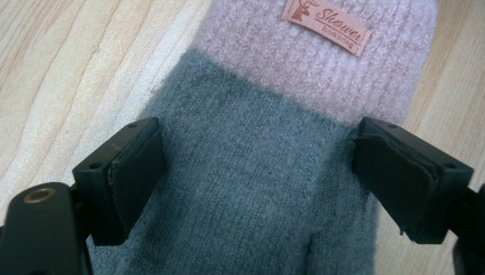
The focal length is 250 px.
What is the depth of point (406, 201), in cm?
6.5
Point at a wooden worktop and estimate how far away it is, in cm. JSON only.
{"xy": [69, 75], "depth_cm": 11.5}
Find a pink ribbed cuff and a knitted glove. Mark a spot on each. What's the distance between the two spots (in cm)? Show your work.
Pink ribbed cuff: at (320, 69), depth ~ 8.9 cm
Knitted glove: at (269, 189), depth ~ 8.4 cm
Difference across the image ~ 4.6 cm
Depth difference = 8.9 - 8.4 = 0.5 cm
Total distance = sqrt(difference across the image**2 + depth difference**2) = sqrt(4.6**2 + 0.5**2) = 4.6 cm
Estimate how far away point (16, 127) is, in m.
0.11
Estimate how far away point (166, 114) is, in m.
0.09
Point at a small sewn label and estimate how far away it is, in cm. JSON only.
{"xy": [326, 25], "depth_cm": 9.0}
